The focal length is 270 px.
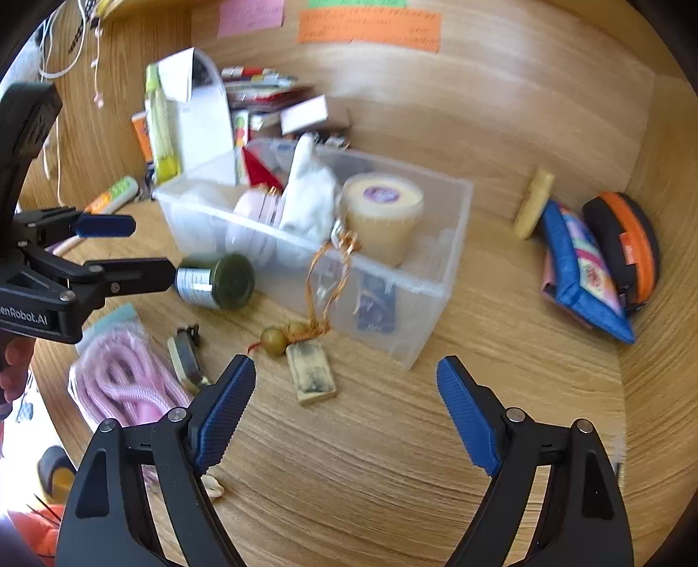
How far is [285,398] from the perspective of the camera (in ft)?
0.520

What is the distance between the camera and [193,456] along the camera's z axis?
55 mm

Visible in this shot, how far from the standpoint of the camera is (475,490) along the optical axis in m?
0.117

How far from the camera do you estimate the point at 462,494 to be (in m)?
0.117

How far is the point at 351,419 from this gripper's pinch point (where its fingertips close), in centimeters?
4.9

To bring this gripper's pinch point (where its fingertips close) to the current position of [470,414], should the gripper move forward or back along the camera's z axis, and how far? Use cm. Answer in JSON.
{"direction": "back", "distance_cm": 5.4}

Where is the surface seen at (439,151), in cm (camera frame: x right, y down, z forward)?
(13.4, -19.5, 32.7)

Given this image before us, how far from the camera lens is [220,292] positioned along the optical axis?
0.163m

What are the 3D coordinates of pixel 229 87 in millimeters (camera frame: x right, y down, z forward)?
(-169, -296, 285)

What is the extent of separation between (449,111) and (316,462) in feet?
1.319

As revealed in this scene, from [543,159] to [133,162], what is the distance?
67.2 centimetres

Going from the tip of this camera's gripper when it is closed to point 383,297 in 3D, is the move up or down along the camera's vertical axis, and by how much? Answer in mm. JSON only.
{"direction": "up", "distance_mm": 33}

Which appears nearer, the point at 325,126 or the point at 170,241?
the point at 170,241

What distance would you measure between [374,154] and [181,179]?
274 millimetres

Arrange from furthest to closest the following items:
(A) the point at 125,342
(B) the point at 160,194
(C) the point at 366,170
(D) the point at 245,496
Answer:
(C) the point at 366,170, (B) the point at 160,194, (A) the point at 125,342, (D) the point at 245,496

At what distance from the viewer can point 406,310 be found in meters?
0.141

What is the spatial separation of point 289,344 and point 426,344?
10.0cm

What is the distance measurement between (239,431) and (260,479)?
0.108 ft

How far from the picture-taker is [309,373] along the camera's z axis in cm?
16.1

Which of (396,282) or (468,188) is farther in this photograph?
(468,188)

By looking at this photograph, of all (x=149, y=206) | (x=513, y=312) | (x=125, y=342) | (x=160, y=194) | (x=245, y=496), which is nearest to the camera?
(x=245, y=496)

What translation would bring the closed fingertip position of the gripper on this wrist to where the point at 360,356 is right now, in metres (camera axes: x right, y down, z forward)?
(0.010, 0.009, 0.055)

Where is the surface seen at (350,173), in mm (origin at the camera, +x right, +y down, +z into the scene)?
(6, -126, 272)

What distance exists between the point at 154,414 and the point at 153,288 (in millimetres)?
74

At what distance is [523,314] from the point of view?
0.218 meters

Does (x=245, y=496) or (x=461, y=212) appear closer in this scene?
(x=245, y=496)

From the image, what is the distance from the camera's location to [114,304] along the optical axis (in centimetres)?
19.2
